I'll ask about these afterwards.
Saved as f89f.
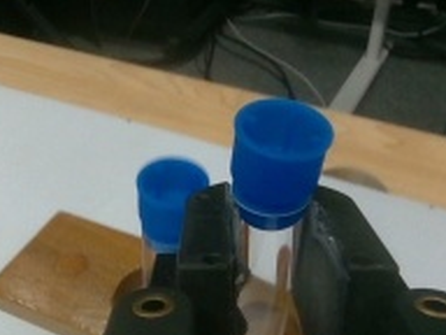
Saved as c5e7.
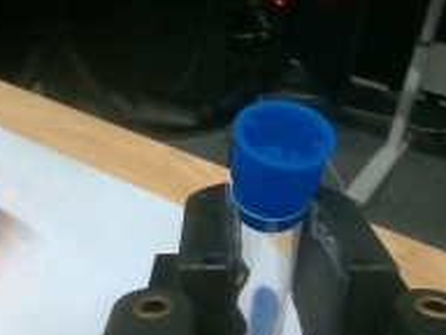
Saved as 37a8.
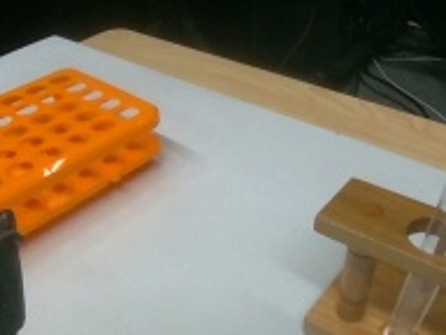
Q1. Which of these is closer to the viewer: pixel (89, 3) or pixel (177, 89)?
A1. pixel (177, 89)

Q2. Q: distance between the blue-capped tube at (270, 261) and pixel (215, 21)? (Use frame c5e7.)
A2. 1522 mm

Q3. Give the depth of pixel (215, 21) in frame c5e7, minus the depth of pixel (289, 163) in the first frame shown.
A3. 1469 mm

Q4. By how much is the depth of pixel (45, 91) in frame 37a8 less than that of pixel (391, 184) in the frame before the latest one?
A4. 1187 mm

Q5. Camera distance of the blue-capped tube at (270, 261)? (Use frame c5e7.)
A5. 87 mm

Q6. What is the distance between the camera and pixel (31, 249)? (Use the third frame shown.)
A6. 330 mm

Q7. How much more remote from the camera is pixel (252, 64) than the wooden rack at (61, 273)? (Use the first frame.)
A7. 1572 mm

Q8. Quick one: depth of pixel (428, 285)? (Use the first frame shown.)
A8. 242 mm

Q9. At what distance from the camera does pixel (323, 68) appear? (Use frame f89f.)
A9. 1679 mm

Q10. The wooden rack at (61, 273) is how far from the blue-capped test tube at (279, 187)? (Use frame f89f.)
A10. 91 mm

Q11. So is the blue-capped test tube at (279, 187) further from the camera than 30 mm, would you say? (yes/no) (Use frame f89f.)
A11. yes

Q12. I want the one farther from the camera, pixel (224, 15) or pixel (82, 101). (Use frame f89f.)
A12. pixel (224, 15)

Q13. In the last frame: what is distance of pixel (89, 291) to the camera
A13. 298 mm

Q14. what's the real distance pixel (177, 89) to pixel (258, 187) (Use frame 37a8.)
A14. 175 mm

